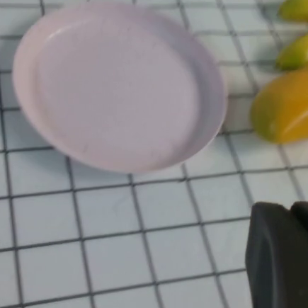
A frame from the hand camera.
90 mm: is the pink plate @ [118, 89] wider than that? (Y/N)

Y.

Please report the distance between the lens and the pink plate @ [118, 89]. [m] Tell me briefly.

Looking through the camera, the pink plate @ [118, 89] is about 0.383 m away.

